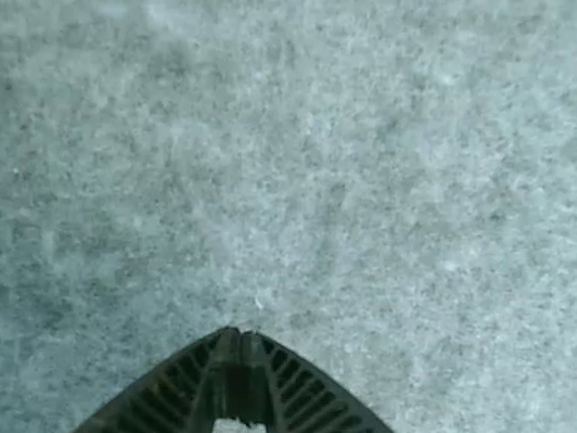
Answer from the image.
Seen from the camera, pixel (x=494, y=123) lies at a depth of 5.9 in.
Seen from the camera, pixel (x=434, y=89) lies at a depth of 5.9 in.
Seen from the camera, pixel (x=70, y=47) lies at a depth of 5.4 in.
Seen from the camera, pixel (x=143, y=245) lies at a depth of 5.3 in.
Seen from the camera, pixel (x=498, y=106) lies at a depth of 6.0 in.
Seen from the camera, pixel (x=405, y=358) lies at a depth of 5.5 in.
